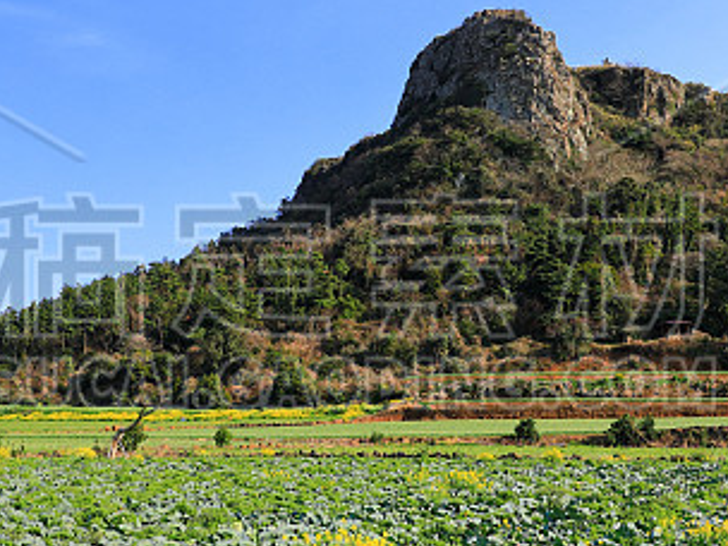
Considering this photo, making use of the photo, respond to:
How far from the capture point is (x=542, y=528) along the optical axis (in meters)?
14.4

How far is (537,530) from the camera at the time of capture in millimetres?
14139

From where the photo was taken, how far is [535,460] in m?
29.1

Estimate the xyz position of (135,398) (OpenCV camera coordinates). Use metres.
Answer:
(-22.42, 12.60, 76.16)

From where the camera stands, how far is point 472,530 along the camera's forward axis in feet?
47.3

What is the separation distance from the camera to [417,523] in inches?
586

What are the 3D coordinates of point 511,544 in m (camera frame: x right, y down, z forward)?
(2.38, 4.49, 12.85)

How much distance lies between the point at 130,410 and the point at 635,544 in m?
60.9

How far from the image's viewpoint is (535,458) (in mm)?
30756

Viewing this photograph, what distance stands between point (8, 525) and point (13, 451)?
79.8 ft

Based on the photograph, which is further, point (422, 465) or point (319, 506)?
point (422, 465)

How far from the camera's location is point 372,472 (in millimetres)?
24475

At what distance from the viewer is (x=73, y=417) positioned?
61.7 meters

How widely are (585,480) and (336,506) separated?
8426 mm

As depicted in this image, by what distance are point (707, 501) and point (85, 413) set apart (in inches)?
2266

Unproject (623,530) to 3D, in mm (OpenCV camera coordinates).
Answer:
(4509, 4562, 13830)

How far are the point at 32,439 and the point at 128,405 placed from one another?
26901 millimetres

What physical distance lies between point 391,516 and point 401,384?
182 ft

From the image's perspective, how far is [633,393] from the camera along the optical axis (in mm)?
59677
